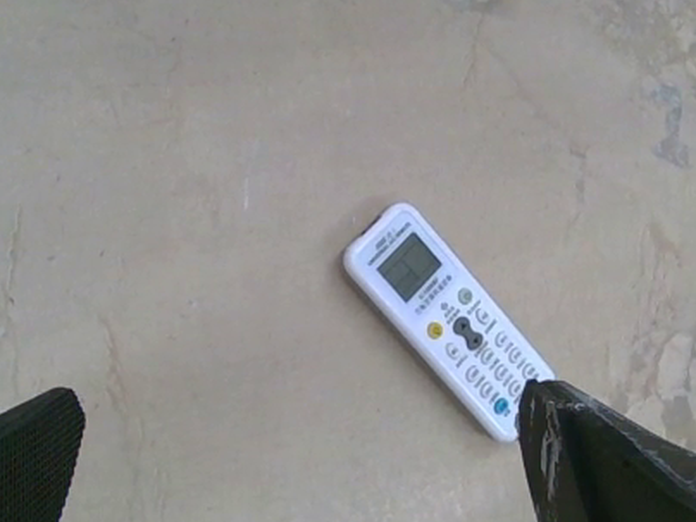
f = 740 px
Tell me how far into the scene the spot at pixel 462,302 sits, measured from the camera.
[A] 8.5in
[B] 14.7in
[B]

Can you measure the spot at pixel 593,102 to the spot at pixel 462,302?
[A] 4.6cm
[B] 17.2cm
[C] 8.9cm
[B]

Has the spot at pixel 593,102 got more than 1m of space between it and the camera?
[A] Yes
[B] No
[B]

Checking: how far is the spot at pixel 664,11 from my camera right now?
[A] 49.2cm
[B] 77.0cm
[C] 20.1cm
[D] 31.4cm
[A]

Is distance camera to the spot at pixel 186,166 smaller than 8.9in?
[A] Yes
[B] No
[B]

